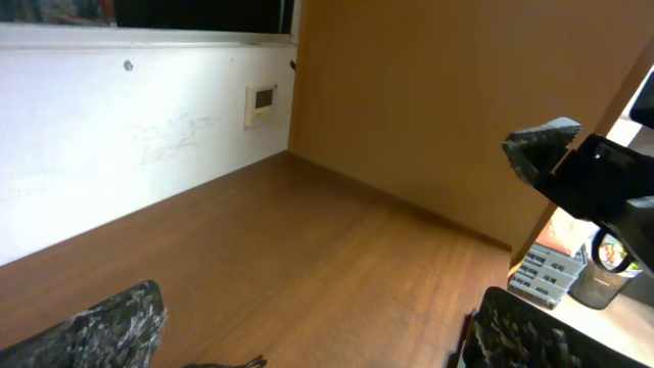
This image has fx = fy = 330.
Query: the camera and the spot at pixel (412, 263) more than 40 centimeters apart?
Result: yes
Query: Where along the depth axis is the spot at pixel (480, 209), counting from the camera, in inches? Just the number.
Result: 37.5
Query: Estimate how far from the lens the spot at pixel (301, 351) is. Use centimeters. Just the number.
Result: 54.5
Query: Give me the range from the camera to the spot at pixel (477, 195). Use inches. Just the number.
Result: 37.2
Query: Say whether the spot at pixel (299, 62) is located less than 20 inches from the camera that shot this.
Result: no
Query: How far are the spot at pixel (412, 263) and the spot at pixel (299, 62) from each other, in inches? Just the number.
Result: 29.0
